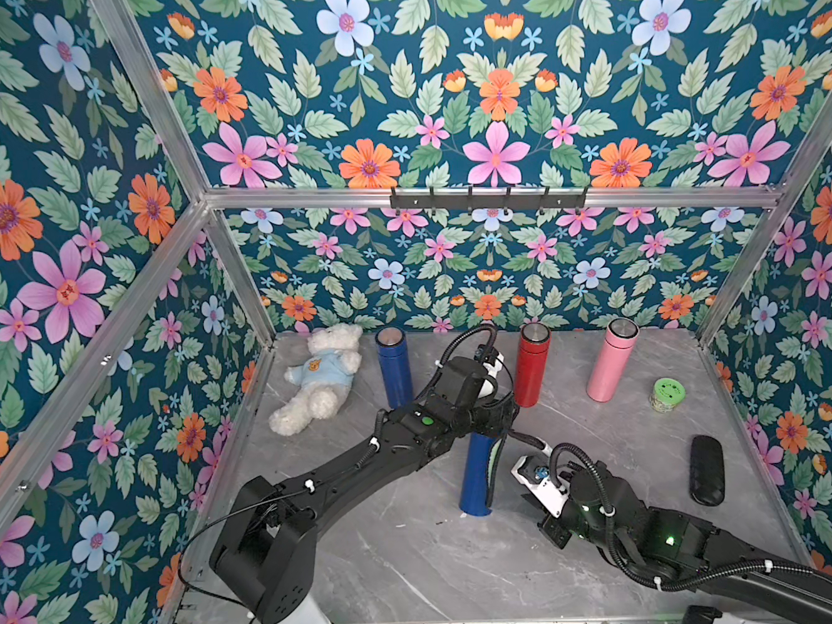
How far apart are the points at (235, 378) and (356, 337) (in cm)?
32.2
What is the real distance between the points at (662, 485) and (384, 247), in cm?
80.2
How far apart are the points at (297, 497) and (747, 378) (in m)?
1.06
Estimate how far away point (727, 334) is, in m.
1.19
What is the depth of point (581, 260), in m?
1.09
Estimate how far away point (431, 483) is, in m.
0.96
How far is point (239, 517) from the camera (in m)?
0.45
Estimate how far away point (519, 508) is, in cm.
75.0
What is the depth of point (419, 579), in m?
0.84
